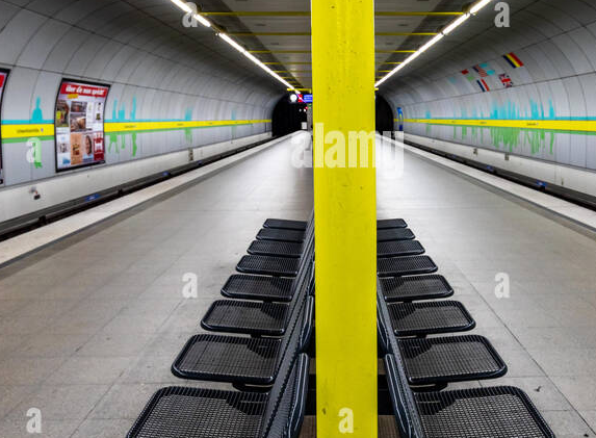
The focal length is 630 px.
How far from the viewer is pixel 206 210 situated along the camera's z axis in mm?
13220

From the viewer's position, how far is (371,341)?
80.7 inches

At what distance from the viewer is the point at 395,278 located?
5.44m

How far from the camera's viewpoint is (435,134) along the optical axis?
37537mm

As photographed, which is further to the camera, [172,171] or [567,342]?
[172,171]

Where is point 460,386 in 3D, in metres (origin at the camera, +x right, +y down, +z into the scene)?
(1.09, 1.11, 4.12)

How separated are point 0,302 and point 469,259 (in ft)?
18.3

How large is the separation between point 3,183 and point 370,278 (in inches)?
453

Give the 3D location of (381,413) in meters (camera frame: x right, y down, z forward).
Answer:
(0.53, 1.20, 3.88)

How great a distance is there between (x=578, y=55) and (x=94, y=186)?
1210 cm

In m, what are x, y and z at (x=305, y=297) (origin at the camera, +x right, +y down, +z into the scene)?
(0.06, 0.50, 4.09)

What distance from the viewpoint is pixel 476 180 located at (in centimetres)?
1862

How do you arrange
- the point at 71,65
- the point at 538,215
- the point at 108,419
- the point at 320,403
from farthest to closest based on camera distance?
the point at 71,65 → the point at 538,215 → the point at 108,419 → the point at 320,403

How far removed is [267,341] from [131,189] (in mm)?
14172

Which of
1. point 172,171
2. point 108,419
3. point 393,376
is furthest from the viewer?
point 172,171

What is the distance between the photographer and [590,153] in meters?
14.7

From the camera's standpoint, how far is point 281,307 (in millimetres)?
4881

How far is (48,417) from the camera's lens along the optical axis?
4.15 m

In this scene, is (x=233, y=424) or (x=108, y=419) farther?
(x=108, y=419)

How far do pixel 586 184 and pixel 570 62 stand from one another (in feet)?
9.74

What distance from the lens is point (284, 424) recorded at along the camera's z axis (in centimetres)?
251

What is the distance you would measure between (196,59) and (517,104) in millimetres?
11281
